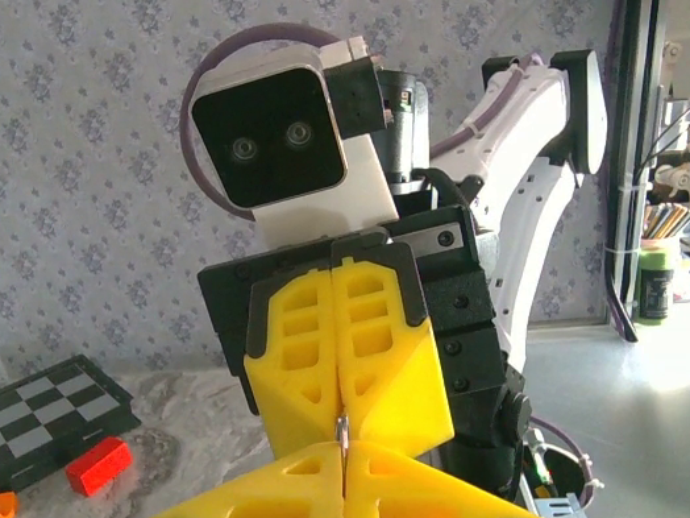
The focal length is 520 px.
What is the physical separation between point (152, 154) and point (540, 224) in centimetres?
53.7

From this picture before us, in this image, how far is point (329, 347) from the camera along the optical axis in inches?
5.18

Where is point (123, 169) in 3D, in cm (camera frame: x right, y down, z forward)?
(-32.1, -12.9, 74.3)

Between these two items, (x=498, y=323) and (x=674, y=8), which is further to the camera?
(x=674, y=8)

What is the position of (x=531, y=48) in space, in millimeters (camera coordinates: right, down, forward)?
(235, -266, 665)

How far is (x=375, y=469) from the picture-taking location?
7.8 centimetres

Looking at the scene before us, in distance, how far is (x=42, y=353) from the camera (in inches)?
33.75

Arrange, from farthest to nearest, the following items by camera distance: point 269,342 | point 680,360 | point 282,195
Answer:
point 680,360
point 282,195
point 269,342

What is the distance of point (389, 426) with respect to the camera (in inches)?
4.53

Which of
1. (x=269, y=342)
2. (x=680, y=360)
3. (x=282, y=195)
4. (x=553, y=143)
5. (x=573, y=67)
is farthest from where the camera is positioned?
(x=680, y=360)

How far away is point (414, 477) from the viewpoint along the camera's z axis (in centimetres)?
7.4

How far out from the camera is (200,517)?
6.4 cm

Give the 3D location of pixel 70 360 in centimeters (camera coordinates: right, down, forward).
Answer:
(-40.1, 14.8, 73.6)

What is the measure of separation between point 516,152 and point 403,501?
36.3 cm

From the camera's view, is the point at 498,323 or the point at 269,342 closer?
the point at 269,342

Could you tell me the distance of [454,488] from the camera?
2.79 inches

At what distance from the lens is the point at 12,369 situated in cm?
87.2

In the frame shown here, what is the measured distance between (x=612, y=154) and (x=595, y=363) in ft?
0.900

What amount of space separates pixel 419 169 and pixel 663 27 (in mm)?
534

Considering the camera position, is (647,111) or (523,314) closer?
(523,314)

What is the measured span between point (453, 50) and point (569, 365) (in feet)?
1.422

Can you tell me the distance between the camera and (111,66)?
695mm

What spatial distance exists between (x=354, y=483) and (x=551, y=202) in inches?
17.45
